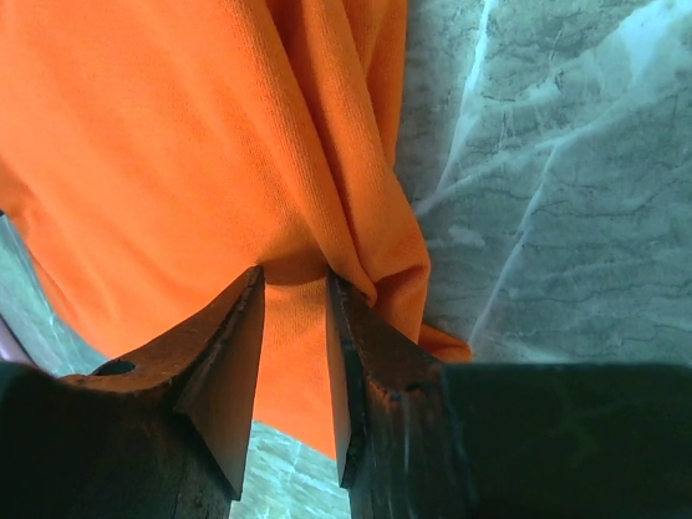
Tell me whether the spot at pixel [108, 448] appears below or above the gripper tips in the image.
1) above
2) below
2
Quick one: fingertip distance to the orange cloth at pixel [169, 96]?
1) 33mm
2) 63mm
2
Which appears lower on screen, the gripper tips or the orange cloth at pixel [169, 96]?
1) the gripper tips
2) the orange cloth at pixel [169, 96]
1
